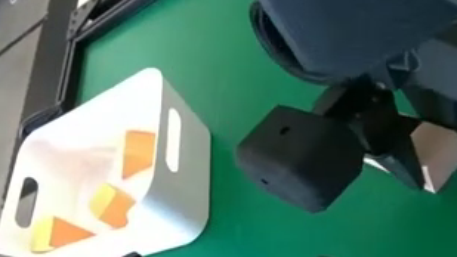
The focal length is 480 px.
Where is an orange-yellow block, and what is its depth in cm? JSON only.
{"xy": [141, 139], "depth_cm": 48.9}
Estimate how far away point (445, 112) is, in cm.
27.3
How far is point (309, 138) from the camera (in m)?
0.23
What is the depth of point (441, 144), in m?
0.28
